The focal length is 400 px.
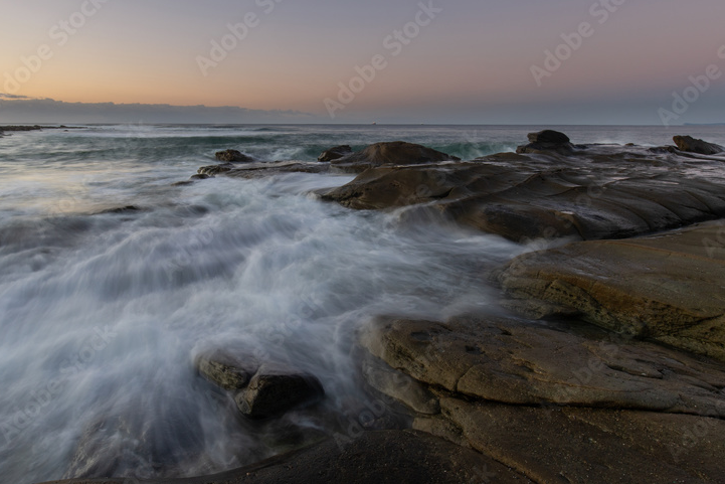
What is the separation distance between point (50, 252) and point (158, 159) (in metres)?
18.7

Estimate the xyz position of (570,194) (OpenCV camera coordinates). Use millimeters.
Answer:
(4390, -1066, 9276)

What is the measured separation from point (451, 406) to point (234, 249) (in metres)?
5.49

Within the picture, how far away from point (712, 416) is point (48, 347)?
6.18m

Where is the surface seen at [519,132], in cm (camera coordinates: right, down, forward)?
(2672, -1948, 7332)

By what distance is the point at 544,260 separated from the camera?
19.2 ft

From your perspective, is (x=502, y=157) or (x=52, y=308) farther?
(x=502, y=157)

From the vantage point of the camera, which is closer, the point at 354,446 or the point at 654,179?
the point at 354,446

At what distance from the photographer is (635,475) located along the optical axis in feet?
8.53

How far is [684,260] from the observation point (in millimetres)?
5433

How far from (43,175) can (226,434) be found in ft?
57.8

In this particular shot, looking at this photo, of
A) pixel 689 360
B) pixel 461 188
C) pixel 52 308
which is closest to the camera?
pixel 689 360

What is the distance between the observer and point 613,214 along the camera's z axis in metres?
8.00

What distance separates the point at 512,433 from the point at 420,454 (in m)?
0.64

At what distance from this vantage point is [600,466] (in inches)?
105

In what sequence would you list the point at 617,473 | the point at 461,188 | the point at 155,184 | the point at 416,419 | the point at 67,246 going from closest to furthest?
the point at 617,473 < the point at 416,419 < the point at 67,246 < the point at 461,188 < the point at 155,184

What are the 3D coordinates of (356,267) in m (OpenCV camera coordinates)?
(-0.16, 0.40, 6.88)

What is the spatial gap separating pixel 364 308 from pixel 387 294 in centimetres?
57

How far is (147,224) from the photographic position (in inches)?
324

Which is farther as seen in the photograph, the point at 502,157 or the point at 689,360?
the point at 502,157

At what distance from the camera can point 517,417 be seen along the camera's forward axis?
3122 mm

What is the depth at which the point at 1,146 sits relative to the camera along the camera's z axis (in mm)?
25443

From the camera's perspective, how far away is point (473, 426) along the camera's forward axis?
10.1ft
